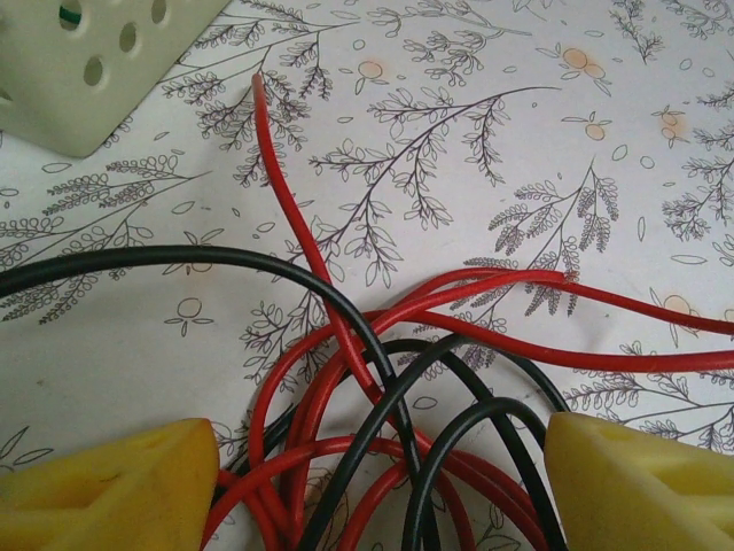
The scene depth at the surface at (x=625, y=68) is 7.6 inches.
Measured from the camera, the farther of the surface at (x=135, y=408) and the surface at (x=712, y=286) is the surface at (x=712, y=286).
How much farther the surface at (x=69, y=413) is than the surface at (x=46, y=467) from the camera: 1.0 inches.
Out of the surface at (x=494, y=365) and the surface at (x=671, y=457), closest to the camera is the surface at (x=671, y=457).
From the surface at (x=712, y=286) to the surface at (x=135, y=408) it is 6.9 inches.
